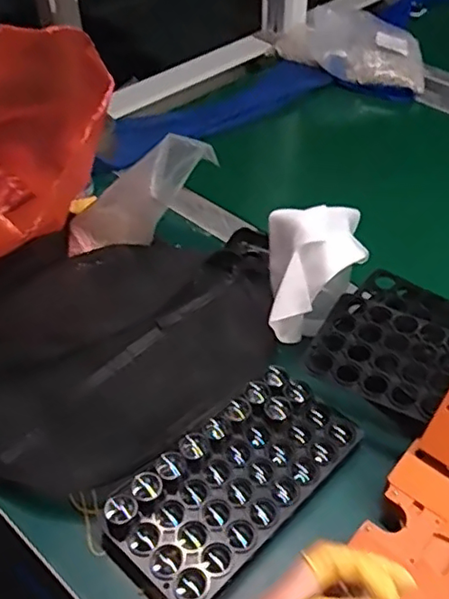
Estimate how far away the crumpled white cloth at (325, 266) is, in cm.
53.3
